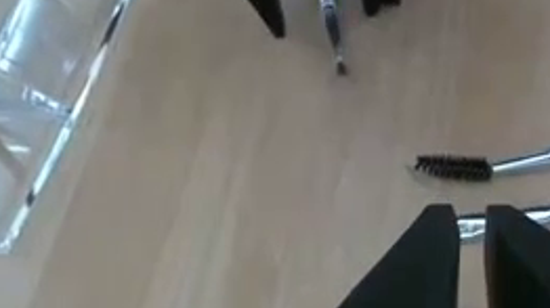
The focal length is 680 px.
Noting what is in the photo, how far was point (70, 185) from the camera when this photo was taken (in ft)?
0.914

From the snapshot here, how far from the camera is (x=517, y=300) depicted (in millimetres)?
81

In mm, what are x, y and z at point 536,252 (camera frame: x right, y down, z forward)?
(32, 12, 81)

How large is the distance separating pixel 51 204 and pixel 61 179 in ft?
0.033

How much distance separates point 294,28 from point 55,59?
0.111 metres

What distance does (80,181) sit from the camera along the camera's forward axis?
10.93 inches

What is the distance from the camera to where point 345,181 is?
0.746 ft

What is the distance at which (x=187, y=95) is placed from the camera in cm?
27.0

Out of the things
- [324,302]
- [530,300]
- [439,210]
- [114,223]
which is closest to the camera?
[530,300]

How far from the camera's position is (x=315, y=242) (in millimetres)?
225

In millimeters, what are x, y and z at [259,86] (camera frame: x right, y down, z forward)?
(-5, -25, 257)

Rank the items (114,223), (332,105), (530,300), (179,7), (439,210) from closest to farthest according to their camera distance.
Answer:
(530,300) < (439,210) < (332,105) < (114,223) < (179,7)

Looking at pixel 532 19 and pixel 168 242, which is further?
pixel 168 242

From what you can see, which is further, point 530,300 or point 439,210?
point 439,210

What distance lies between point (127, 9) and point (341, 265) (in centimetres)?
15.3

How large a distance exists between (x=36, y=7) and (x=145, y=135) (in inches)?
3.90

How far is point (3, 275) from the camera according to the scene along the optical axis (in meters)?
0.277

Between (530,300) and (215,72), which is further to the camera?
(215,72)

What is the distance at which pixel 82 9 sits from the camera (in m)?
0.313

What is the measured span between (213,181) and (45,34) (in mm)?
120

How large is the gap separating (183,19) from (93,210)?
83 mm

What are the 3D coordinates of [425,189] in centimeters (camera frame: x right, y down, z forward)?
(4.8, 1.1, 21.4)

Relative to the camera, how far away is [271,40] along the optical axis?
262mm
